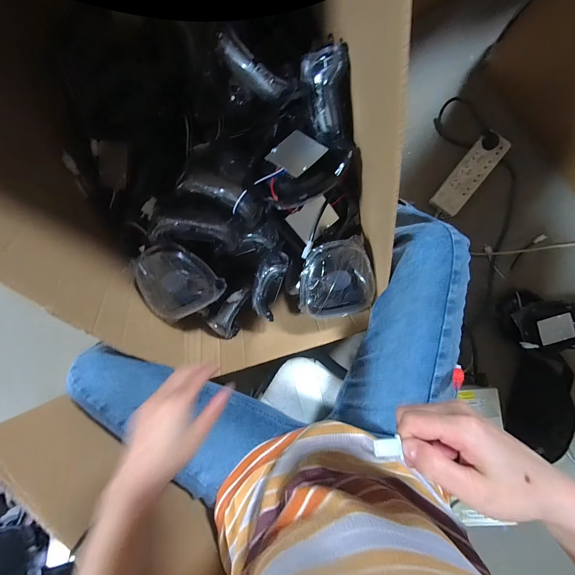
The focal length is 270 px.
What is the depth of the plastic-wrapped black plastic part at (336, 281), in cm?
44.6
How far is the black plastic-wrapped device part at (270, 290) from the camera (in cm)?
47.7
